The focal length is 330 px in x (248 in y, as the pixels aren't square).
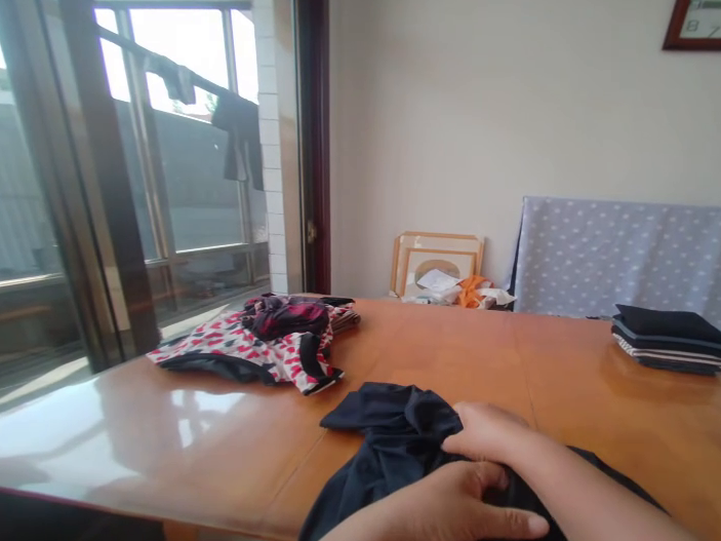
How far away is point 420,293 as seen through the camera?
1.63 metres

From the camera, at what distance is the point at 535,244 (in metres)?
1.33

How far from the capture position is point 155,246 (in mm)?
2956

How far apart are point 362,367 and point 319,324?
164 mm

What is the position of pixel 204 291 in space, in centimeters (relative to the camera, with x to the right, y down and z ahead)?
(-80.2, 15.5, 205.5)

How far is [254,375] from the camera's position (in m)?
0.64

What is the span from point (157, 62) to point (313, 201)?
128.1 cm

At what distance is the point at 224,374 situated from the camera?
656mm

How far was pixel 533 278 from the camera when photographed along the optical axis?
1.40 metres

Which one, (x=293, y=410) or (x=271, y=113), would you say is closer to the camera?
(x=293, y=410)

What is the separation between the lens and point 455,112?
60.37 inches

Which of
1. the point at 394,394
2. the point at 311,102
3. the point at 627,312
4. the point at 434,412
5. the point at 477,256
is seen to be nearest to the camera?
the point at 434,412

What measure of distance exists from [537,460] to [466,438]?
0.299 feet

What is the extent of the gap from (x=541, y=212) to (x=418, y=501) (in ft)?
4.56

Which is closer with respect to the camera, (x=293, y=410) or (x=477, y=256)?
(x=293, y=410)

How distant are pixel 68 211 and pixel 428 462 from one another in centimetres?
99.5

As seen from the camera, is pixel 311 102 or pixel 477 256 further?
pixel 477 256

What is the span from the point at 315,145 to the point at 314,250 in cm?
63.6

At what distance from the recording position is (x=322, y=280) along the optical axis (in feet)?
5.99

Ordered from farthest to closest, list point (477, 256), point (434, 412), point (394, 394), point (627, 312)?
point (477, 256)
point (627, 312)
point (394, 394)
point (434, 412)

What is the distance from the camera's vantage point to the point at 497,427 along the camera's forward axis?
33.5 cm

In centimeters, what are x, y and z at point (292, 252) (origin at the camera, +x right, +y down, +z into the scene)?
(-32.1, -12.1, 181.8)

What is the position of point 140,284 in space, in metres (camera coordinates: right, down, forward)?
(-0.517, 0.045, 0.973)
